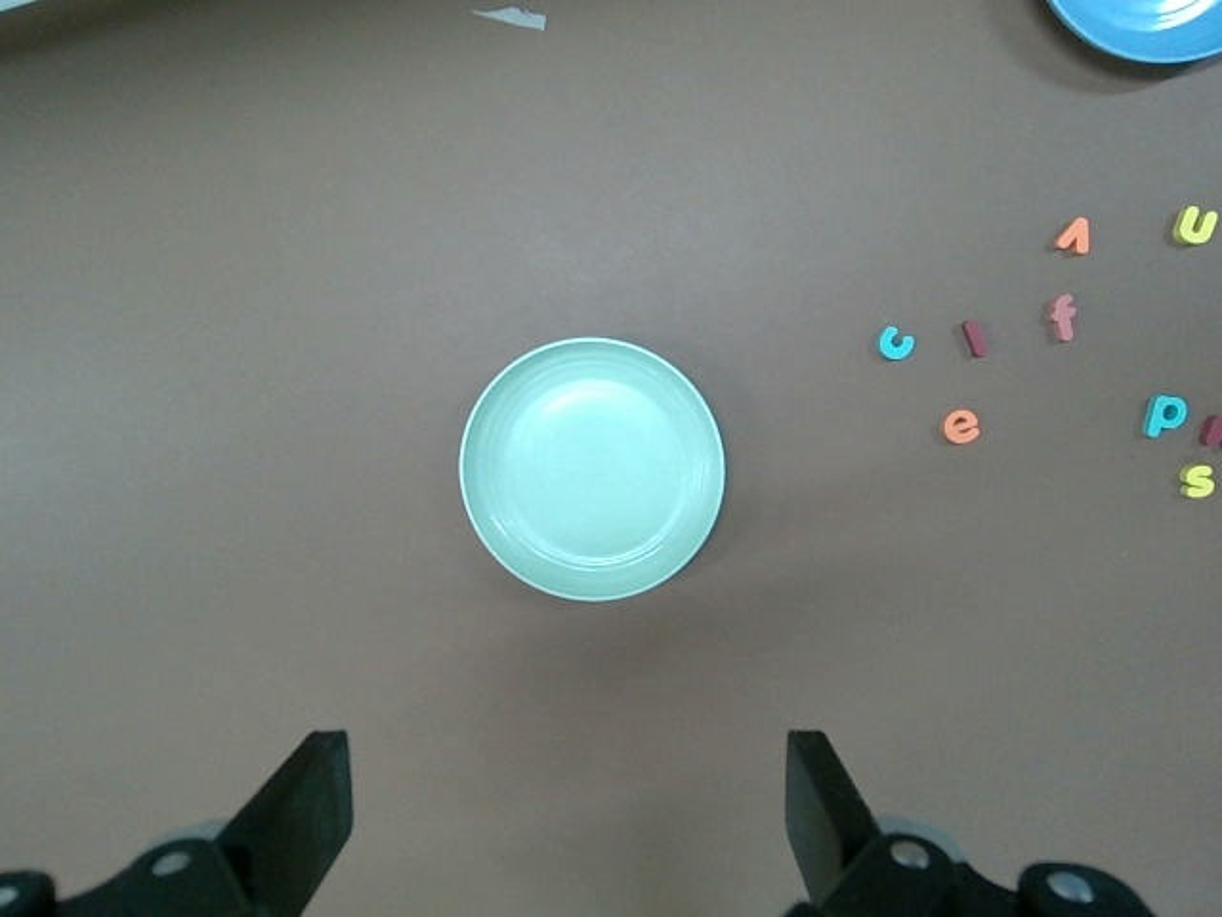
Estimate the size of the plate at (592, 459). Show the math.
Physical size ~ 19.6 cm
Edge pixels: (461, 469), (724, 469)
Size in pixels = 724 - 461 = 263 px
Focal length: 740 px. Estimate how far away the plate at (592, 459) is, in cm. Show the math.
Depth = focal length * physical size / size in pixels = 740 * 19.6 / 263 = 55.1 cm
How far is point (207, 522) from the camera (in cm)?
59.3
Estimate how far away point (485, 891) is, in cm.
62.4
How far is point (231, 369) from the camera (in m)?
0.58
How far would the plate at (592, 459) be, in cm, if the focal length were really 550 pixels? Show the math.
Depth = focal length * physical size / size in pixels = 550 * 19.6 / 263 = 41.0 cm
